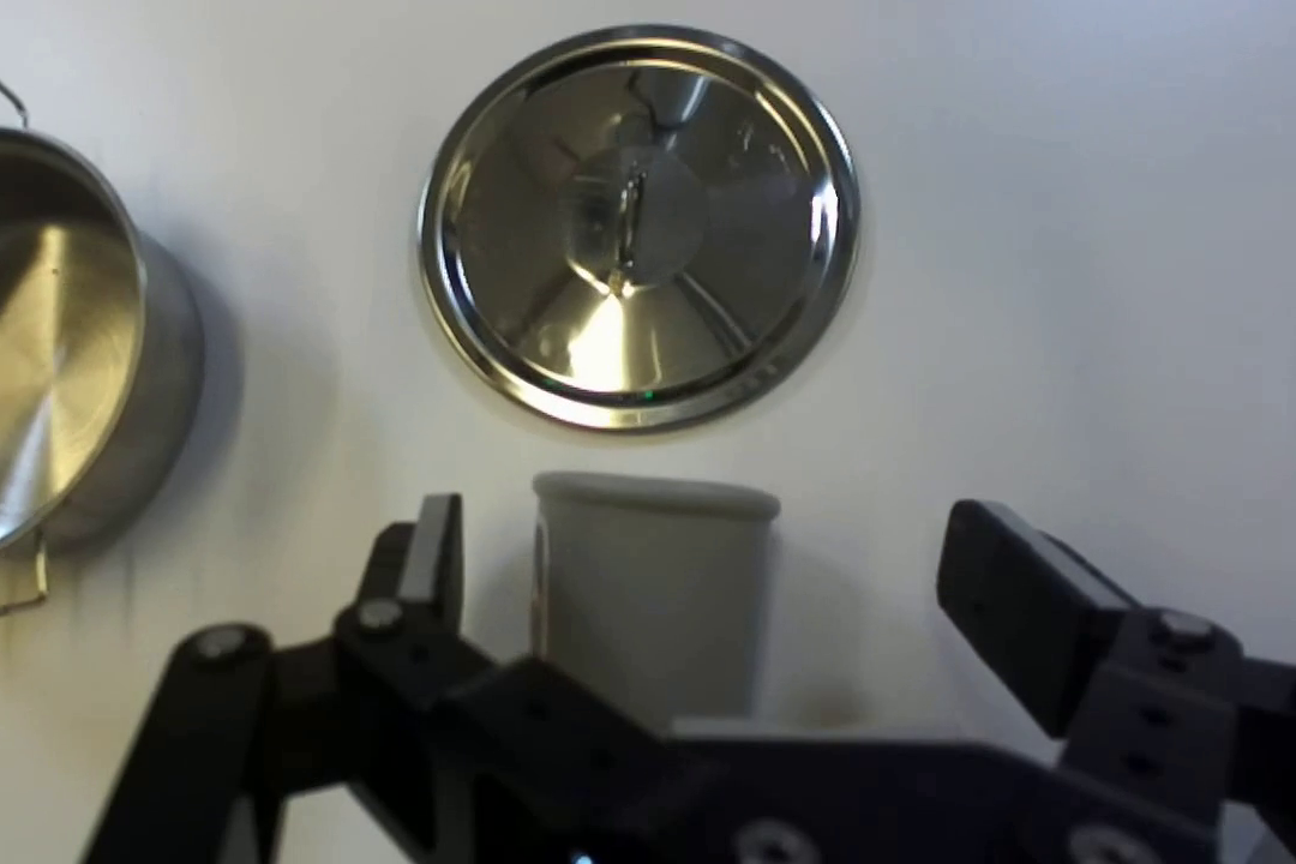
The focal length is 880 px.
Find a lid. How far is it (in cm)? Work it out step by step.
Location: (677, 252)
Opposite edges: (420, 252), (858, 203)
Size in the image = sqrt((858 - 420)^2 + (252 - 203)^2) = 441 px
Actual size ≈ 10.0 cm
Distance = focal length * actual size / size in the image = 880 * 10.0 / 441 = 20.0 cm
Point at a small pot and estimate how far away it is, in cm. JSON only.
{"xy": [173, 372], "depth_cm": 19.8}
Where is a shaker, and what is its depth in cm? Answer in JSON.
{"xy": [654, 589], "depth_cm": 15.0}
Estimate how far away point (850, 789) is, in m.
0.090
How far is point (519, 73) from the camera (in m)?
0.215
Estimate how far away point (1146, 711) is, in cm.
9.3
